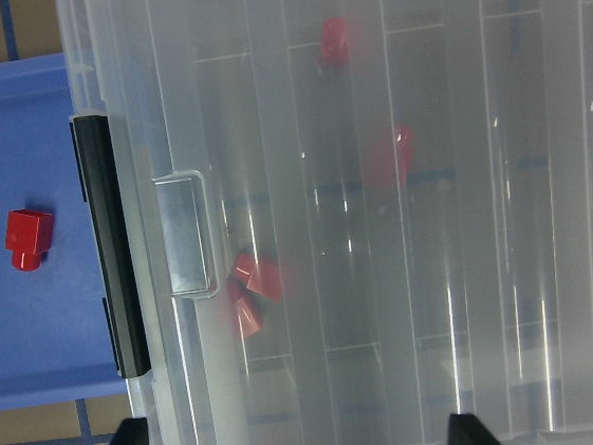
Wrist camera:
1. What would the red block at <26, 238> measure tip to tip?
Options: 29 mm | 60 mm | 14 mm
60 mm
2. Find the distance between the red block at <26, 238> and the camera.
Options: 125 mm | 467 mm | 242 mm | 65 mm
467 mm
